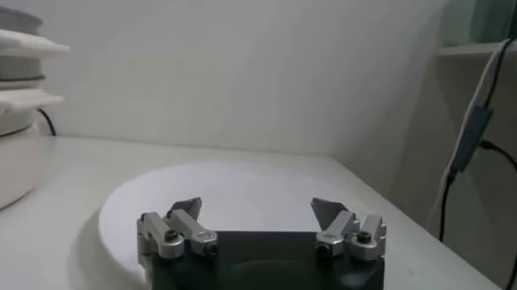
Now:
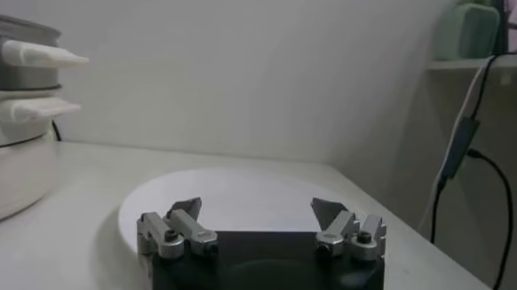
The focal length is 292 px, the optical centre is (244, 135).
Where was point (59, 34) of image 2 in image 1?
[39, 22]
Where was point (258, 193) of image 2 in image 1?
[255, 188]
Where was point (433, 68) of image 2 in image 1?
[442, 55]
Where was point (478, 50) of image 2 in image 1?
[492, 33]
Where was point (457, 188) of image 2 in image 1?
[468, 181]
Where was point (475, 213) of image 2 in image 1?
[488, 207]
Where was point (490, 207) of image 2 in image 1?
[504, 202]
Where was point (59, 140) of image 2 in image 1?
[55, 135]
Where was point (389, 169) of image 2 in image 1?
[396, 162]
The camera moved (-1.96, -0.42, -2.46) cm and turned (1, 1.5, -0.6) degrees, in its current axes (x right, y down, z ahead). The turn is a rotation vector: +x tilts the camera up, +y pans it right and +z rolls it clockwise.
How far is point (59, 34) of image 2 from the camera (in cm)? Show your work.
Same point in image 1: (39, 22)
Lens distortion: small
With the camera's turn undone = (39, 22) rotated by (-1, -1.5, 0.6) degrees = (30, 24)
Disparity in x = 30 - 59 = -29 px
Pixels from centre = 30 - 244 = -214 px
Depth = (focal length * move right - pixels from centre * move ahead) / disparity = (292 * (-1.96) - (-214) * (-2.46)) / (-29) = (-572.32 - 526.44) / (-29) = -1098.76 / (-29) = 37.9 cm
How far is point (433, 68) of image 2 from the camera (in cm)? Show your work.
Same point in image 1: (442, 55)
Lens distortion: small
With the camera's turn undone = (442, 55) rotated by (-1, -1.5, 0.6) degrees = (431, 64)
Disparity in y = 64 - 68 = -4 px, too small to triangulate
Depth ~ 70.0 cm
